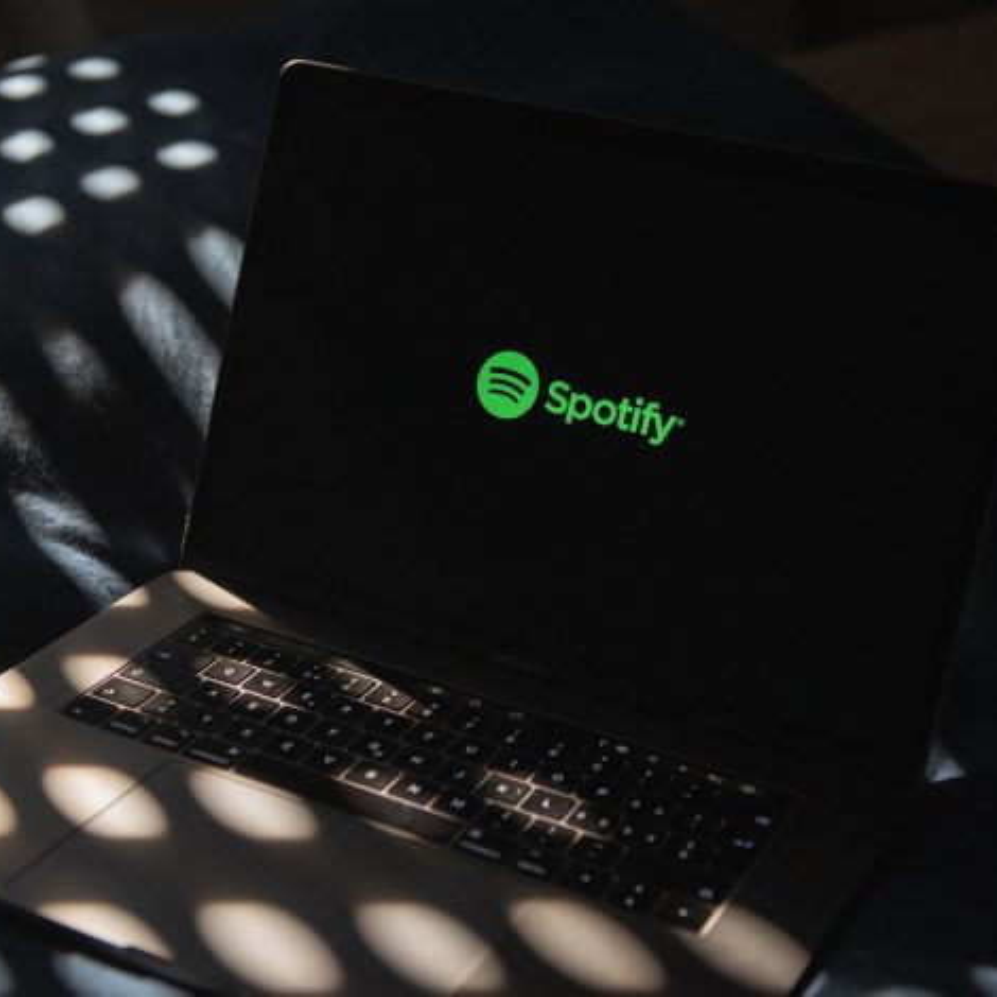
[request] Determine whether the laptop lid at column 622, row 406 is wider than 150 millimetres. Write 1 for yes and 0 for no.
[reply] 1
[request] What is the length of the laptop keyboard at column 444, row 766 at its widest or tallest, whichever is longer? Use mm. Reply in plain English.
[reply] I'd put the laptop keyboard at column 444, row 766 at 267 millimetres.
[request] Need to know how long the spacebar key at column 351, row 798 is before moving on. Use mm. Reply in plain English.
[reply] About 89 millimetres.
[request] What's the distance from my viewpoint to the spacebar key at column 351, row 798? Use mm. Reply in plain English.
[reply] The depth is 1032 millimetres.
